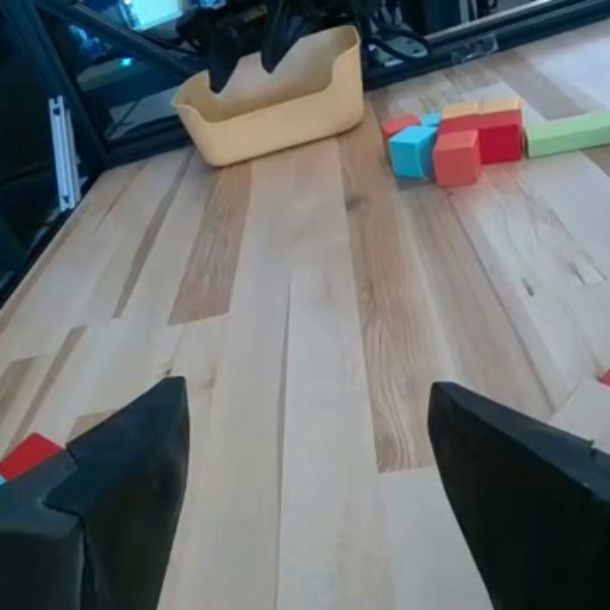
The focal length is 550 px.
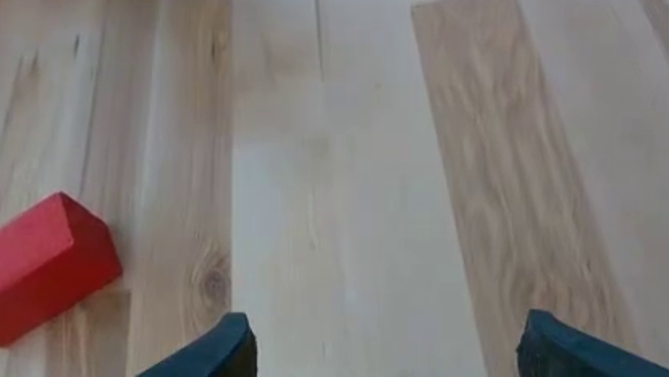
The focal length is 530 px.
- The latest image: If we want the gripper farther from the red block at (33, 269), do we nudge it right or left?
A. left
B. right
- B
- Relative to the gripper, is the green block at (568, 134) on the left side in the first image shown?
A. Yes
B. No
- B
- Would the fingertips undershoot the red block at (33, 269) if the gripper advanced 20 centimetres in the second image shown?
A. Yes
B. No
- B
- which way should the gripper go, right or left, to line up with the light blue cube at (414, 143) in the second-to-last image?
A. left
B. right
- B
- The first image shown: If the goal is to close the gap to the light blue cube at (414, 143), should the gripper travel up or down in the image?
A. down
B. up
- B
